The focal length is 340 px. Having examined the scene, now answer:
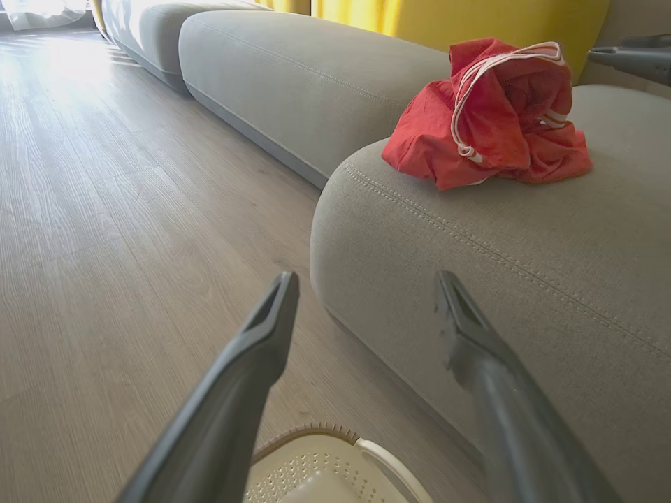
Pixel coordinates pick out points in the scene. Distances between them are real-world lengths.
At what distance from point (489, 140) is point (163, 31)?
5.253ft

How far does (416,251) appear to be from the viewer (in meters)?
0.370

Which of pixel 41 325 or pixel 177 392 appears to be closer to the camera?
pixel 177 392

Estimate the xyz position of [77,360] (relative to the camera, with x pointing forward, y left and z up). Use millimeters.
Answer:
(597, 421, -179)

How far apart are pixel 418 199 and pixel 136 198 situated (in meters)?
0.860

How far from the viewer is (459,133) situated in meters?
0.335

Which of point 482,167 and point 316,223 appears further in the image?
point 316,223

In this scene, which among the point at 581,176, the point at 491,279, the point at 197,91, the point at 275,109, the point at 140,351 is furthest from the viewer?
the point at 197,91

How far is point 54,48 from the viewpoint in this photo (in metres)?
2.224

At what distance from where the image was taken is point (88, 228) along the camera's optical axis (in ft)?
2.831

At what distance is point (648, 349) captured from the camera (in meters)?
0.246

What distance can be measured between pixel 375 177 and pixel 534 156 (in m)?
0.182

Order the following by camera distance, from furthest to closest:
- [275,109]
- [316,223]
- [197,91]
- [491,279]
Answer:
[197,91], [275,109], [316,223], [491,279]

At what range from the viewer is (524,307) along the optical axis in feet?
0.979

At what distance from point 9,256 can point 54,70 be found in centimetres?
161.8

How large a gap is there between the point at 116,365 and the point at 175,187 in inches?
22.39

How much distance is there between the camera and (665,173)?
385mm

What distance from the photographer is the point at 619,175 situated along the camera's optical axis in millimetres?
371

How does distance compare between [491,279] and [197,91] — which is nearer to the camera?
[491,279]

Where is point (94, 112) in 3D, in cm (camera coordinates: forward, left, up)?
(142.2, 95.8, 55.5)

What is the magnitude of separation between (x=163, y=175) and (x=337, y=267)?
81.5 cm

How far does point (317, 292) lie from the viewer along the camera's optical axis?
554mm

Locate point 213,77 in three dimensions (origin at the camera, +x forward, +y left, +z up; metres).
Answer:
(1.196, 0.419, 0.601)
